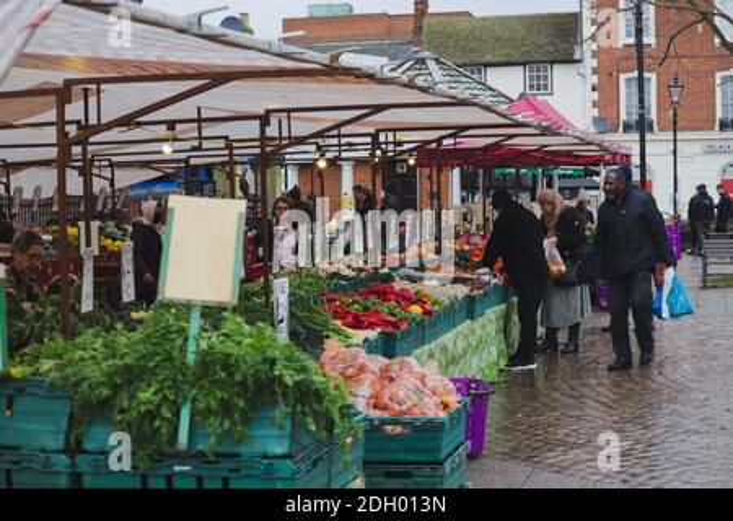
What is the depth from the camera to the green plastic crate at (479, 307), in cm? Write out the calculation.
Opposite edges: (490, 293), (470, 319)
Real size across the view ~ 29.4 cm
Apparent size = sqrt((490 - 470)**2 + (319 - 293)**2) = 33 px
Focal length ~ 1290 px
Distance = focal length * real size / apparent size = 1290 * 29.4 / 33 = 1149.3 cm
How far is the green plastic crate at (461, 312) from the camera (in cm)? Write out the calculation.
Opposite edges: (465, 296), (459, 325)
Real size across the view ~ 25.1 cm
Apparent size = sqrt((465 - 459)**2 + (325 - 296)**2) = 30 px
Distance = focal length * real size / apparent size = 1290 * 25.1 / 30 = 1079.3 cm
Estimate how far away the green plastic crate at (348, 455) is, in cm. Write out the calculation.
Opposite edges: (356, 413), (355, 487)
Real size across the view ~ 31.3 cm
Apparent size = sqrt((356 - 355)**2 + (487 - 413)**2) = 74 px
Distance = focal length * real size / apparent size = 1290 * 31.3 / 74 = 545.6 cm
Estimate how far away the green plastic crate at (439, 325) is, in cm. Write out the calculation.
Opposite edges: (422, 333), (453, 312)
Real size across the view ~ 28.7 cm
Apparent size = sqrt((453 - 422)**2 + (333 - 312)**2) = 37 px
Distance = focal length * real size / apparent size = 1290 * 28.7 / 37 = 1000.6 cm
